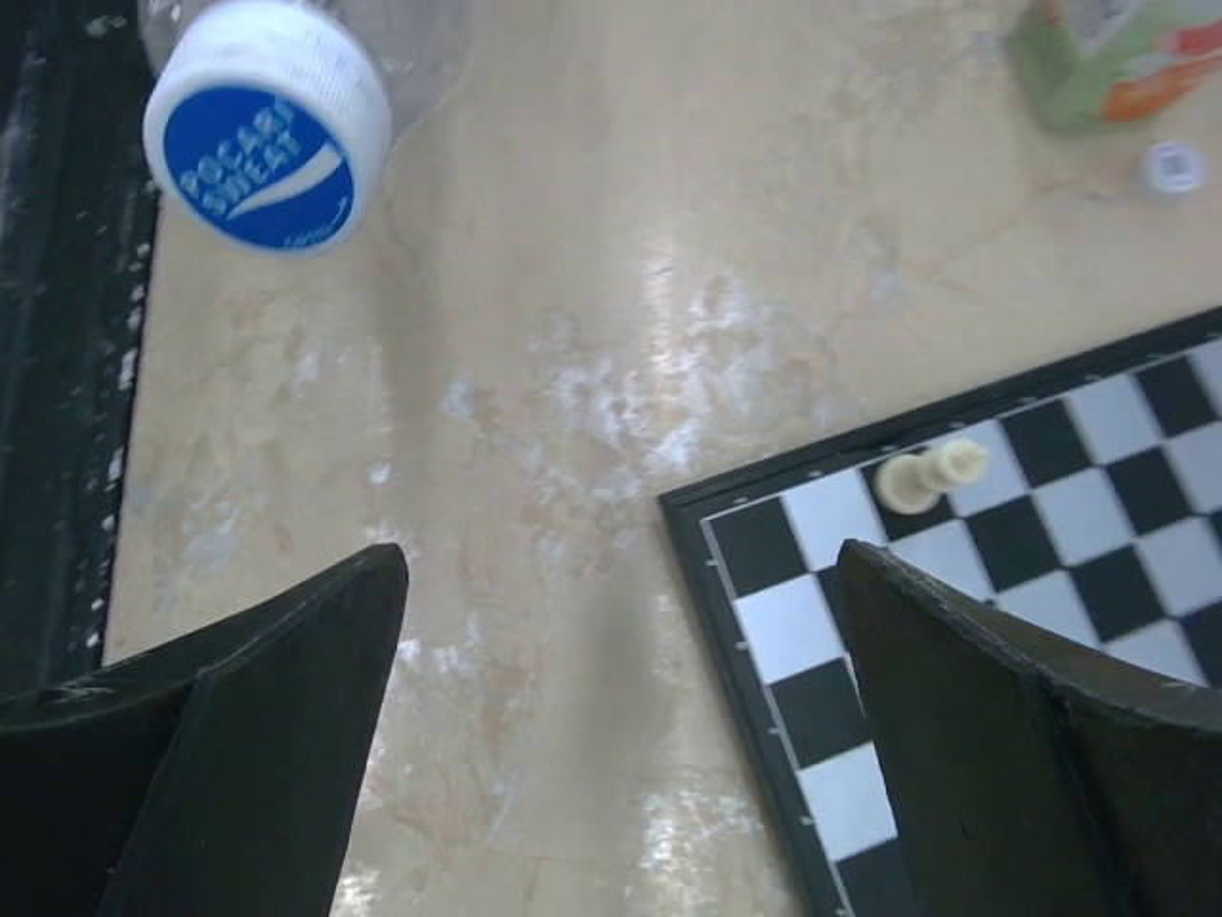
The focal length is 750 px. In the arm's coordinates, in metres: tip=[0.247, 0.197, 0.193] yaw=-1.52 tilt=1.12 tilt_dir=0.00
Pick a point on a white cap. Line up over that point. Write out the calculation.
White cap: pixel (270, 125)
Going straight down, the gripper lands at: (578, 613)
Gap right in the image ≈ -0.053 m
Gap up in the image ≈ 0.050 m
Image right, in the arm's axes = (cos(yaw), sin(yaw)) = (cos(-1.52), sin(-1.52)) = (0.051, -0.999)
Image up, in the arm's axes = (-sin(yaw), cos(yaw)) = (0.999, 0.051)
Move = gap right × image right + gap up × image up = -0.053 × (0.051, -0.999) + 0.050 × (0.999, 0.051) = (0.047, 0.055) m
New position = tip + move = (0.247, 0.197) + (0.047, 0.055) = (0.294, 0.252) m
Distance to move = √(0.047² + 0.055²) = 0.072 m
Already lined up (within 0.02 m)? 0.072 ≥ 0.02, so no
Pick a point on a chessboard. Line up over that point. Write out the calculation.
Chessboard: pixel (1089, 530)
Going straight down, the gripper lands at: (578, 613)
Gap right in the image ≈ 0.222 m
Gap up in the image ≈ 0.035 m
Image right, in the arm's axes = (cos(yaw), sin(yaw)) = (cos(-1.52), sin(-1.52)) = (0.051, -0.999)
Image up, in the arm's axes = (-sin(yaw), cos(yaw)) = (0.999, 0.051)
Move = gap right × image right + gap up × image up = 0.222 × (0.051, -0.999) + 0.035 × (0.999, 0.051) = (0.046, -0.220) m
New position = tip + move = (0.247, 0.197) + (0.046, -0.220) = (0.293, -0.023) m
Distance to move = √(0.046² + (-0.220)²) = 0.225 m
Already lined up (within 0.02 m)? 0.225 ≥ 0.02, so no
